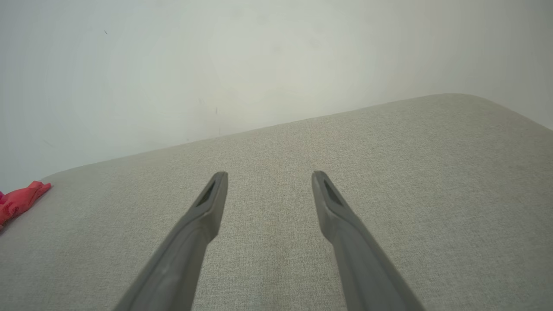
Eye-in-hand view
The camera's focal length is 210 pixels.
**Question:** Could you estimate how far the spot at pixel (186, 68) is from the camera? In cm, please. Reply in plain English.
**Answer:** The spot at pixel (186, 68) lies at roughly 50.4cm from the camera.

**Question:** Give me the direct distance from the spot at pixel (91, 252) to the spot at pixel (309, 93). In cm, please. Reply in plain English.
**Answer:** The 3D distance between the spot at pixel (91, 252) and the spot at pixel (309, 93) comes to 49.7cm.

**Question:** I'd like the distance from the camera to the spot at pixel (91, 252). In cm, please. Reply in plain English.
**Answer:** The spot at pixel (91, 252) sits 23.1cm from the camera.

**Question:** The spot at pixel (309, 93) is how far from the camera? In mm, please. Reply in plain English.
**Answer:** In camera coordinates, the spot at pixel (309, 93) has a depth of 533mm.

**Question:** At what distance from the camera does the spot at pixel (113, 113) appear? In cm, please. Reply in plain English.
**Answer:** The depth of the spot at pixel (113, 113) is 56.5cm.

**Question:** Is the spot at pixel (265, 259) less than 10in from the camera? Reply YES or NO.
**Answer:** YES.

